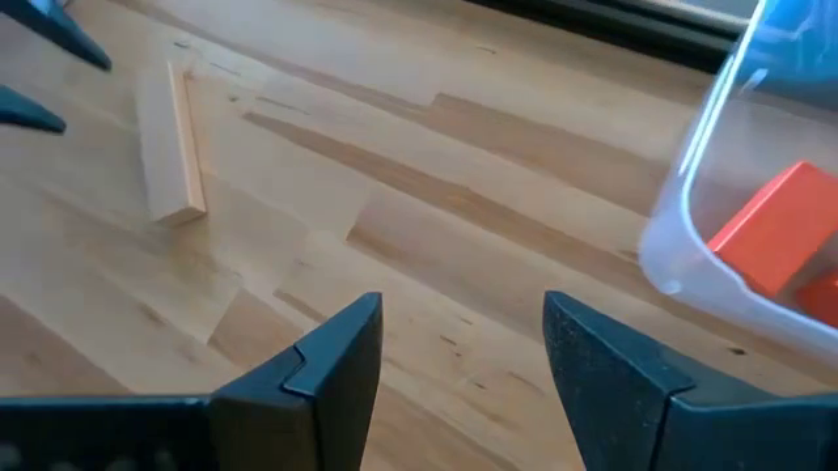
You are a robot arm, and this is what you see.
[request] From the camera's viewpoint, on which side of the orange block seen at 783,224 is the plain light wood block seen at 166,138 located: left or right?
[reply] left
[request] A hand reaching in from which edge of the photo is more likely to knock the plain light wood block seen at 166,138, right or left?
[reply] left
[request] Suppose a check flags an error unless the orange block seen at 783,224 sits right of the gripper from the camera's view. Would the check pass?
[reply] yes
[request] Which wording, farther from or closer to, turns 'the plain light wood block seen at 166,138 is ___ the lens than the orange block seen at 783,224' into an incorrect statement?
[reply] closer to
